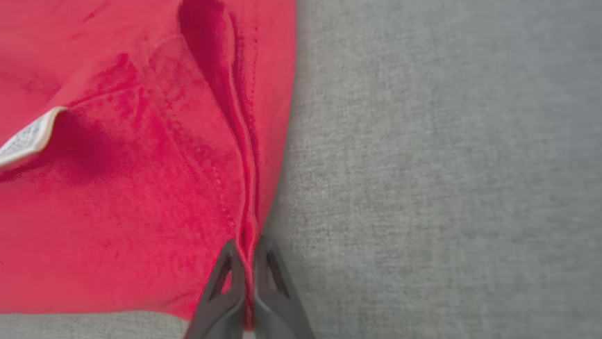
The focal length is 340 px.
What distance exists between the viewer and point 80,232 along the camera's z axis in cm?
11.8

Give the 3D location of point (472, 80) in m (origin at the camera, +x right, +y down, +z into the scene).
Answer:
(0.044, -0.023, 0.098)

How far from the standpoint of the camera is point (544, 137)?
0.09 meters

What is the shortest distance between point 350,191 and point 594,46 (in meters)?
0.07

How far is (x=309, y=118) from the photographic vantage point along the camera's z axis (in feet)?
0.37

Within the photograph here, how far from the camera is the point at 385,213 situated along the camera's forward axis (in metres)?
0.10

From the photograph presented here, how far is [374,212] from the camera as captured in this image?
0.10 meters

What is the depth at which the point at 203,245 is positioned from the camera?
4.08 inches

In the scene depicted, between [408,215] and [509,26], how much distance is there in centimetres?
5.6

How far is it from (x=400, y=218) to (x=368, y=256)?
0.045ft

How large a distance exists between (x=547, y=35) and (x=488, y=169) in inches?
1.45

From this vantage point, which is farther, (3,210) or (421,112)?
(3,210)

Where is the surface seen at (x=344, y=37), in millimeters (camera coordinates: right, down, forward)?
(13, -41, 112)

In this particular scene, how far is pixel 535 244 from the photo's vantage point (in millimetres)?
88

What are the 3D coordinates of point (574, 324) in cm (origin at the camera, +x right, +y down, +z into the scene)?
(6.0, 3.4, 8.2)

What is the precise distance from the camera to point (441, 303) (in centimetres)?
9.1

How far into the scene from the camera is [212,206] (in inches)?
4.14

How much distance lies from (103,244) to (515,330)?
0.12 metres

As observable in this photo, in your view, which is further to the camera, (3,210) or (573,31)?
(3,210)

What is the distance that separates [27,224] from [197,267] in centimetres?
8.3
